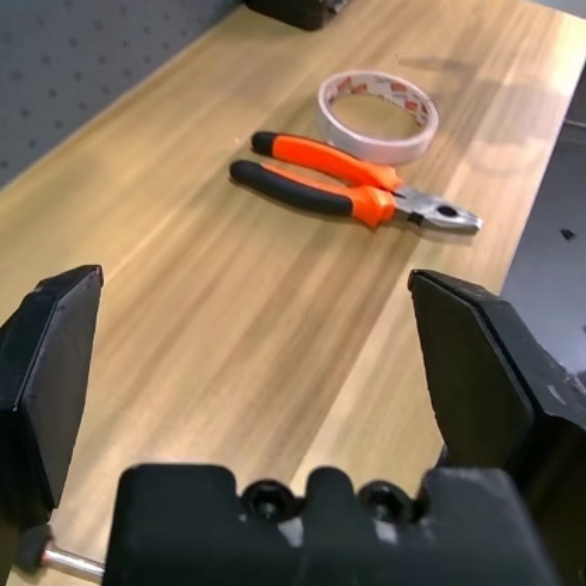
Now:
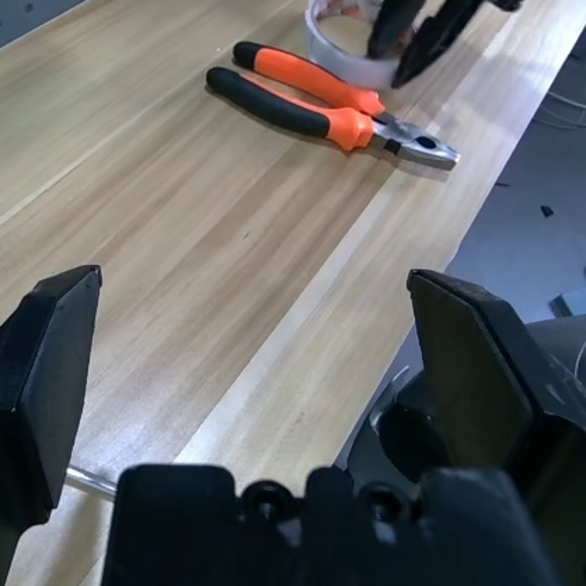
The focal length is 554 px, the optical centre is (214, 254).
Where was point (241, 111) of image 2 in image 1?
[266, 198]
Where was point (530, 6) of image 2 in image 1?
[524, 61]
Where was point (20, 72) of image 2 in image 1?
[56, 185]
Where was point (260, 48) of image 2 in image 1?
[276, 136]
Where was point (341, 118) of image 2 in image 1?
[362, 196]
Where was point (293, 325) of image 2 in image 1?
[344, 409]
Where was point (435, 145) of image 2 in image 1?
[455, 212]
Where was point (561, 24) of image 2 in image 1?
[558, 73]
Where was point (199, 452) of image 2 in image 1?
hidden
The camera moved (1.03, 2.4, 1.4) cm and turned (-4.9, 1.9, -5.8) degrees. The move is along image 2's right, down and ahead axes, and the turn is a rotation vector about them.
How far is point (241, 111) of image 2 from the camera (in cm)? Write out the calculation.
Match in image 1: (266, 198)
Lens distortion: small
Without the rotation = (266, 198) rotated by (4.9, -1.9, 5.8) degrees = (256, 155)
Disparity in y = 155 - 111 = 44 px
Pixels from centre = 155 - 254 = -99 px
Depth = (focal length * move down - pixels from centre * move ahead) / disparity = (554 * 2.4 - (-99) * 1.4) / 44 = (1329.6 - (-138.6)) / 44 = 1468.2 / 44 = 33.4 cm
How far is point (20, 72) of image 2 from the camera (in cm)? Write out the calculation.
Match in image 1: (56, 185)
Lens distortion: small
Without the rotation = (56, 185) rotated by (4.9, -1.9, 5.8) degrees = (44, 118)
Disparity in y = 118 - 72 = 46 px
Pixels from centre = 118 - 254 = -136 px
Depth = (focal length * move down - pixels from centre * move ahead) / disparity = (554 * 2.4 - (-136) * 1.4) / 46 = (1329.6 - (-190.4)) / 46 = 1520 / 46 = 33.0 cm
